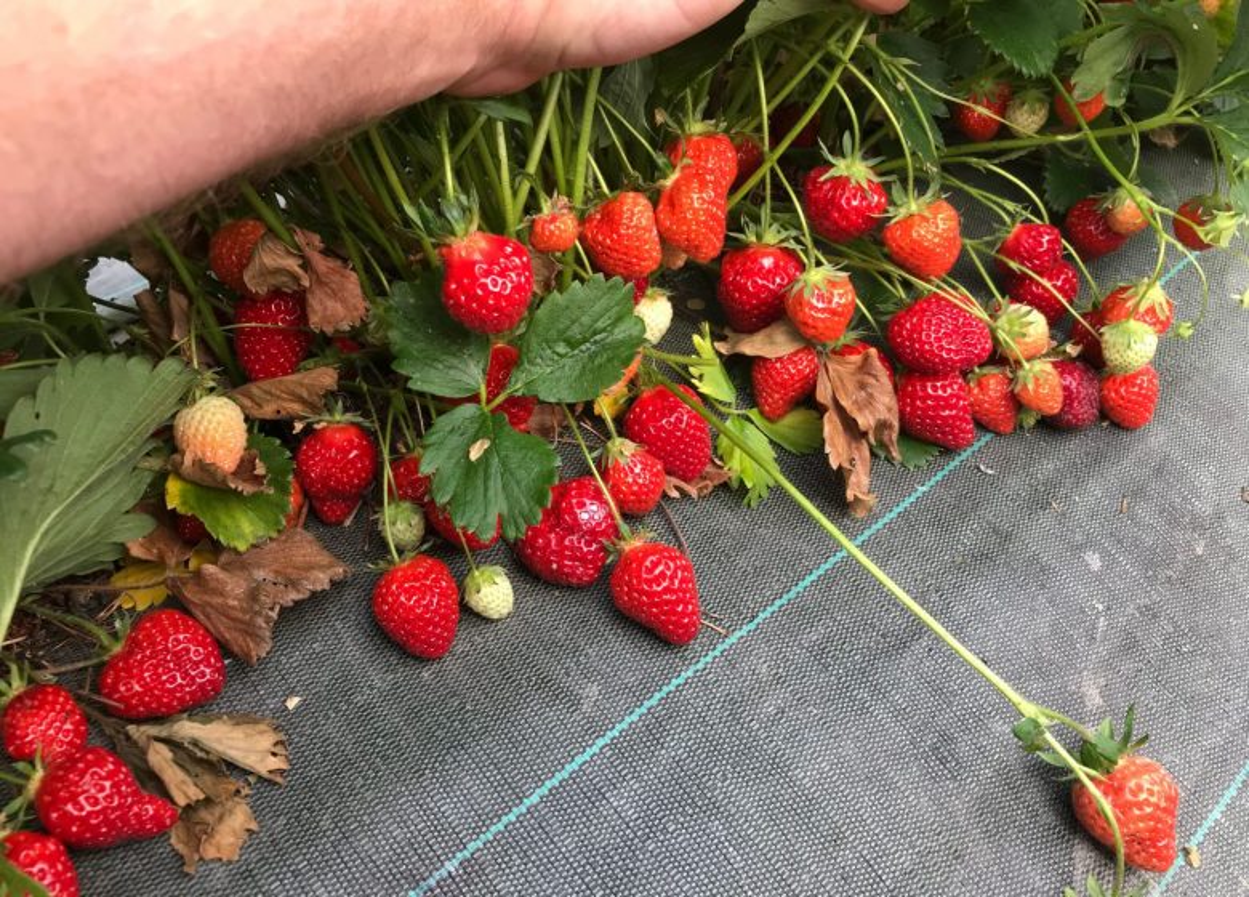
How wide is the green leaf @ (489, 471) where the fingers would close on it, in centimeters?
4.5 centimeters
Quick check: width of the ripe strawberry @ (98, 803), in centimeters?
3.0 centimeters
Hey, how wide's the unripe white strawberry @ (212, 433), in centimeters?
2.5 centimeters
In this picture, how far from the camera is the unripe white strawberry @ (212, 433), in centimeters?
50.1 centimeters
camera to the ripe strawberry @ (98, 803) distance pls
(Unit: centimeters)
45.3 centimeters
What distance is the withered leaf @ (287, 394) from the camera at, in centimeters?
52.6 centimeters
